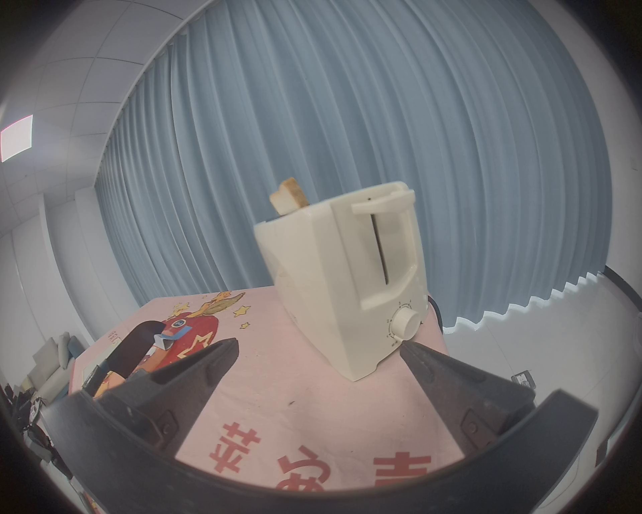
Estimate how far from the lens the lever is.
~10.3 cm

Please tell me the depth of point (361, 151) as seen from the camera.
~66.0 cm

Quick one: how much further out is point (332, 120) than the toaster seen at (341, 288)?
~51.5 cm

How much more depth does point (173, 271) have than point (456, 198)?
~75.6 cm

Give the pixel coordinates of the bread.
(288, 195)

